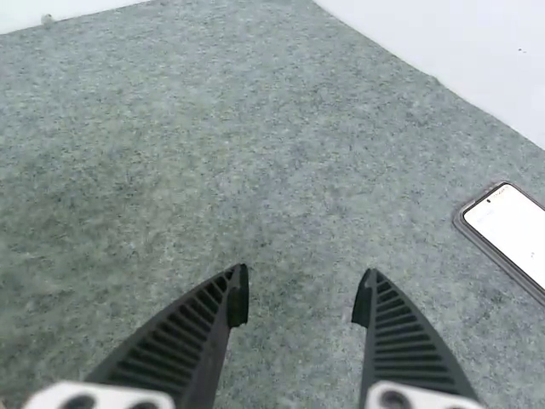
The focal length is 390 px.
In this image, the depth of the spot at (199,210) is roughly 28.3 centimeters.
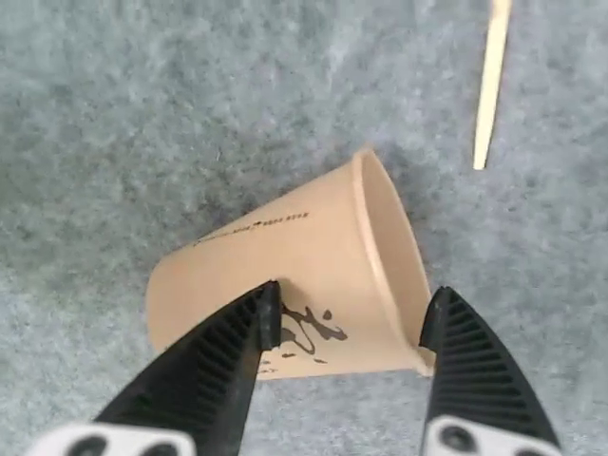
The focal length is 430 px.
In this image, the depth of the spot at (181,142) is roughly 17.1 centimeters.
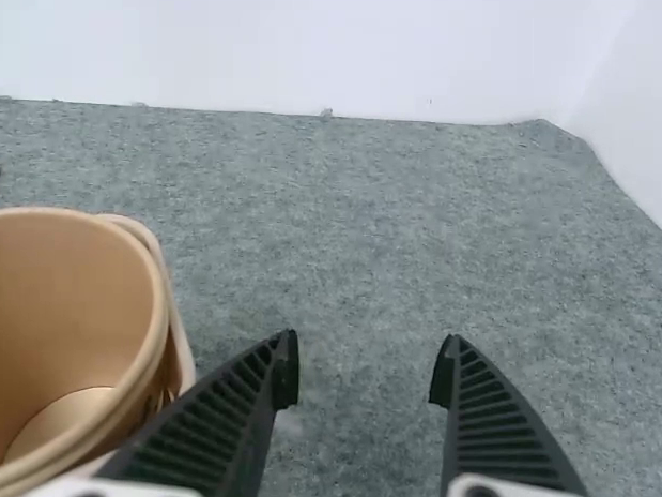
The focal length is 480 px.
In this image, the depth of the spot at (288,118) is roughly 49.1 centimeters.
